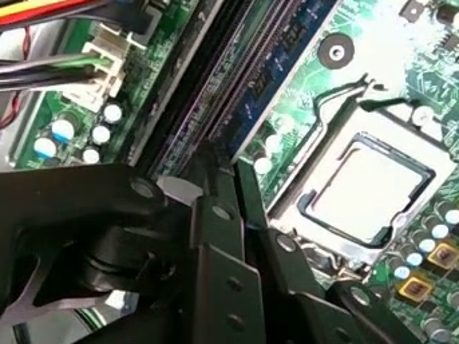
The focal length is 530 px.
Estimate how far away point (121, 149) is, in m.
0.183
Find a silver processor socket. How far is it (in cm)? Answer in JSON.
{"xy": [370, 173], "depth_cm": 19.0}
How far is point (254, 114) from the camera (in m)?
0.180
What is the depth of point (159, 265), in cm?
11.4
